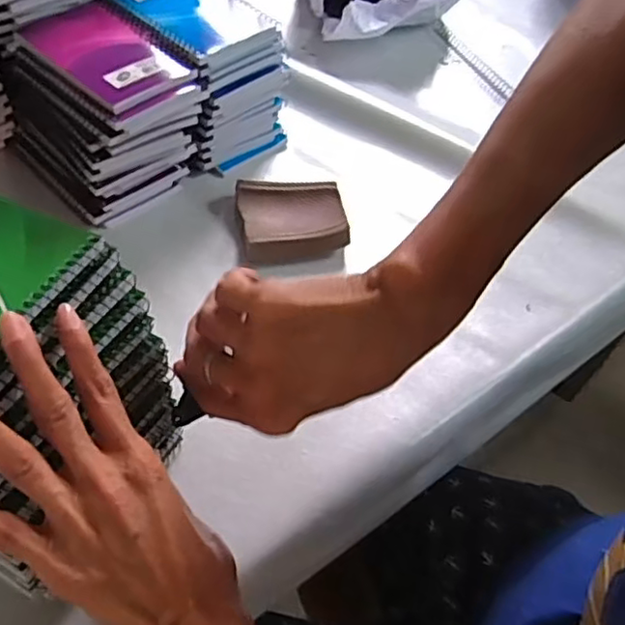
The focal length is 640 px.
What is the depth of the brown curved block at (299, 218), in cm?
54.1
